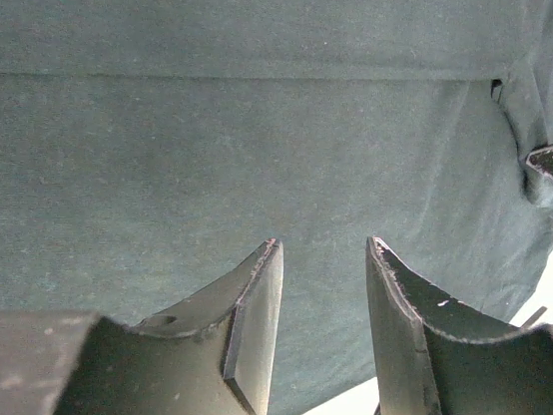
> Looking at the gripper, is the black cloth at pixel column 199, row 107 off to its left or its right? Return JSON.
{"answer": "left"}
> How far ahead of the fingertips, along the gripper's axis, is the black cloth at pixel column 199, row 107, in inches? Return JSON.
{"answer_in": 2.2}
